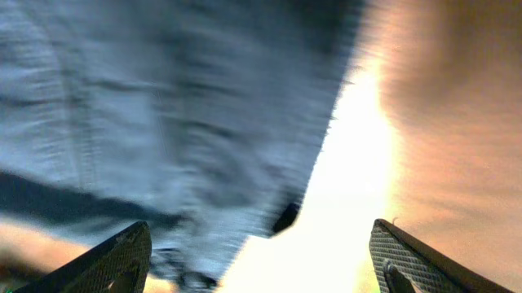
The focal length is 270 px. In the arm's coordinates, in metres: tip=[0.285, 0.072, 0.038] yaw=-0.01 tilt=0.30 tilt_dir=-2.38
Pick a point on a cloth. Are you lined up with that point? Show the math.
Cloth: pixel (167, 94)
Going straight down, the gripper lands at: (274, 178)
Offset right in the picture ≈ -0.044 m
Offset up in the picture ≈ 0.039 m
Picture right, in the arm's axes = (cos(yaw), sin(yaw)) = (cos(-0.01), sin(-0.01)) = (1.000, -0.010)
Picture up, in the arm's axes = (-sin(yaw), cos(yaw)) = (0.010, 1.000)
Move = offset right * picture right + offset up * picture up = -0.044 * (1.000, -0.010) + 0.039 * (0.010, 1.000) = (-0.044, 0.039) m
Target = tip + move = (0.285, 0.072) + (-0.044, 0.039) = (0.241, 0.111) m
Length of the move = sqrt((-0.044)^2 + 0.039^2) = 0.059 m
Lined up (within 0.02 m)? 0.059 >= 0.02, so no
